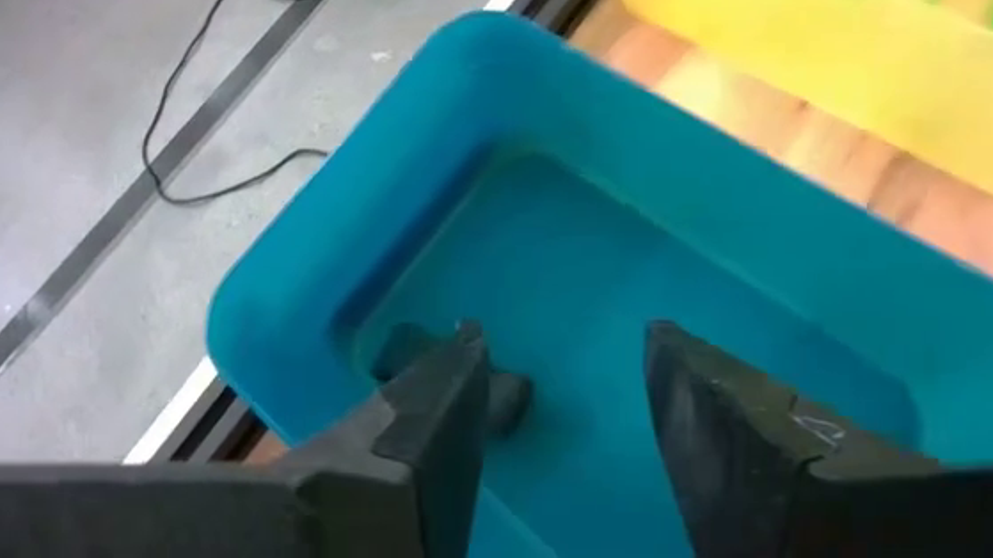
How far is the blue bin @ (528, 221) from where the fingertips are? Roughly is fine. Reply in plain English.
Close to 4 inches.

